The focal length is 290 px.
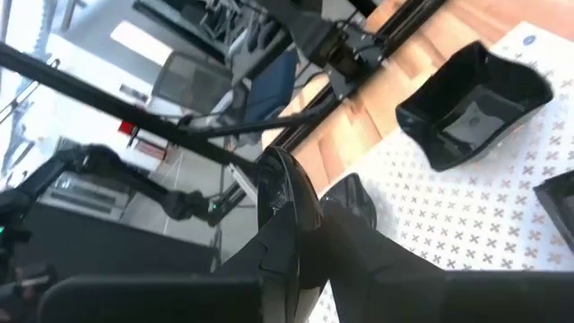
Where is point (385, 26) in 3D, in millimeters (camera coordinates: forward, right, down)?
(600, 208, -284)

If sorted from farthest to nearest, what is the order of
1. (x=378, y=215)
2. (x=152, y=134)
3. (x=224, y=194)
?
(x=224, y=194) → (x=152, y=134) → (x=378, y=215)

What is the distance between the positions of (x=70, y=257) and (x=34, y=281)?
2.00 metres

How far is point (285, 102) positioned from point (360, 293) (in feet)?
5.56

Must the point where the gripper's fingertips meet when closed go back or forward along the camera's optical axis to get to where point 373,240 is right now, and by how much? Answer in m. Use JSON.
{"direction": "back", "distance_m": 0.037}

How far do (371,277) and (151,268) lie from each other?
8.656 feet

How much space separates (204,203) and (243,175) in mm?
220

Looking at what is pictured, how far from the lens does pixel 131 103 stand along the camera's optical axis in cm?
62.3

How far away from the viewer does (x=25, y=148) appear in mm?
3757

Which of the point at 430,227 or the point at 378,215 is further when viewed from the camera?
the point at 378,215

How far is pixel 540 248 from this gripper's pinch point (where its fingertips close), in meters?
0.17

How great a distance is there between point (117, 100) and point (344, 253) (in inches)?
26.12

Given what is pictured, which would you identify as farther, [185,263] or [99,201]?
[99,201]

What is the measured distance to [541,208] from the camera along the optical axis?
0.612 feet

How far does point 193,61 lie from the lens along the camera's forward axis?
198.4 centimetres

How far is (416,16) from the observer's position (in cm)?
54.3

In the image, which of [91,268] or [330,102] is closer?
[330,102]

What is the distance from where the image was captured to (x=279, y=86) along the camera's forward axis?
1.72m

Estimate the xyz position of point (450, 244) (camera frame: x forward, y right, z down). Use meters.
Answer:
(0.221, 0.127, 0.063)

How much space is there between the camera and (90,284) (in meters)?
0.03

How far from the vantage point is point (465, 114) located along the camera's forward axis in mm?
250

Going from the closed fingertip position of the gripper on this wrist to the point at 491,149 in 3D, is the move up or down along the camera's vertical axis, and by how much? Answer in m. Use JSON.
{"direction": "up", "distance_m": 0.029}

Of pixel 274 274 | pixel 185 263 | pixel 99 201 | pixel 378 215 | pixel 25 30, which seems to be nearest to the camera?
pixel 274 274

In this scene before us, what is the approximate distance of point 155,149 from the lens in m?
4.96

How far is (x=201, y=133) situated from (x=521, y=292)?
682 mm

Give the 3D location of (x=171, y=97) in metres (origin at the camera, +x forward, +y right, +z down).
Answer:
(1.740, -0.684, -0.394)

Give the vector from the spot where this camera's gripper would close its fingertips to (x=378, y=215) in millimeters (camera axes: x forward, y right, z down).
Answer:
(176, 81, 34)
